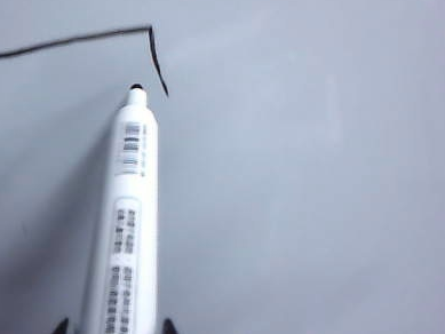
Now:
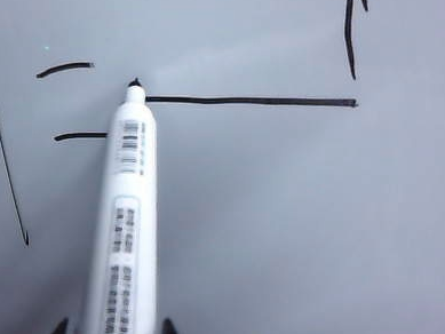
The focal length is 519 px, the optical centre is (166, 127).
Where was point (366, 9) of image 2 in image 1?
[167, 95]
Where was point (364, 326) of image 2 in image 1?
[198, 328]
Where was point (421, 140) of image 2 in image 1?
[216, 185]
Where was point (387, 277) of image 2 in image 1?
[208, 288]
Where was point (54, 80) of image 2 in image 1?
out of view
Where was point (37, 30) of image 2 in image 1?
out of view
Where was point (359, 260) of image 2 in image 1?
[188, 277]
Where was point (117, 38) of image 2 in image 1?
out of view
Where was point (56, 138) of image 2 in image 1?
out of view
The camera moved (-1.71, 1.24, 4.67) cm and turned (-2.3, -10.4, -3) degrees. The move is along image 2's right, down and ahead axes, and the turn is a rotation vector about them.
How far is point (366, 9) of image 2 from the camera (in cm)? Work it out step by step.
Match in image 1: (167, 95)
Lens distortion: small
Corrected for the turn = (167, 95) rotated by (2.3, 10.4, 3) degrees = (265, 76)
Shift in x = 265 - 366 = -101 px
Pixels from centre = 265 - 166 = 99 px
Depth = (focal length * move right - pixels from centre * move ahead) / shift = (519 * (-1.71) - 99 * 4.67) / (-101) = (-887.49 - 462.33) / (-101) = -1349.82 / (-101) = 13.4 cm
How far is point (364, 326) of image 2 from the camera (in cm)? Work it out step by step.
Match in image 1: (198, 328)
Lens distortion: small
Corrected for the turn = (198, 328) rotated by (2.3, 10.4, 3) degrees = (283, 313)
Shift in x = 283 - 364 = -81 px
Pixels from centre = 283 - 166 = 117 px
Depth = (focal length * move right - pixels from centre * move ahead) / shift = (519 * (-1.71) - 117 * 4.67) / (-81) = (-887.49 - 546.39) / (-81) = -1433.88 / (-81) = 17.7 cm
